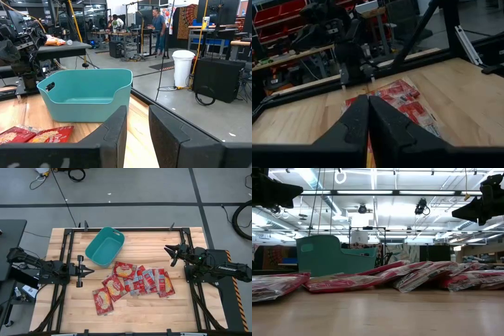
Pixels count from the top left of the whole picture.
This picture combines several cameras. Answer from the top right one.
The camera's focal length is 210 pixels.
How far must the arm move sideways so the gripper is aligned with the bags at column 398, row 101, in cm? 9.7 cm to the right.
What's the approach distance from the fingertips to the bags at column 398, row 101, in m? ~0.342 m.
